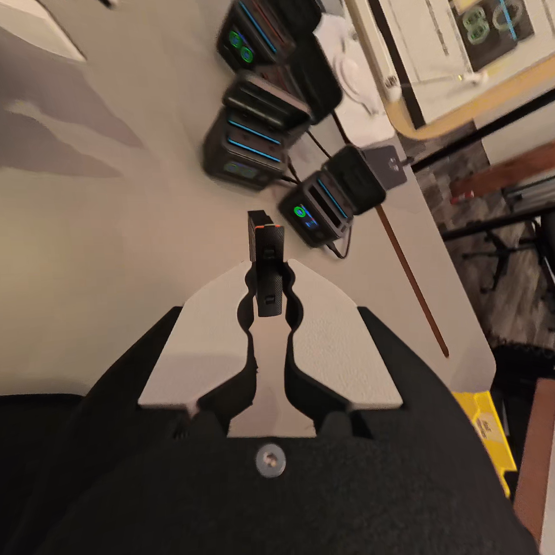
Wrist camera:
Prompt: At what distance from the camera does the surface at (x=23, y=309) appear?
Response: 171 millimetres

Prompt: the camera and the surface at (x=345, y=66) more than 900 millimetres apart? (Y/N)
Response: N

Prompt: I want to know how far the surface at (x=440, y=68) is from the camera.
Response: 296 millimetres

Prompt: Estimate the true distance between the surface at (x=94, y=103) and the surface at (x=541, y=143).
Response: 4152 millimetres

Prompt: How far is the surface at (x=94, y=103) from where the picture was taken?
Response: 220 millimetres

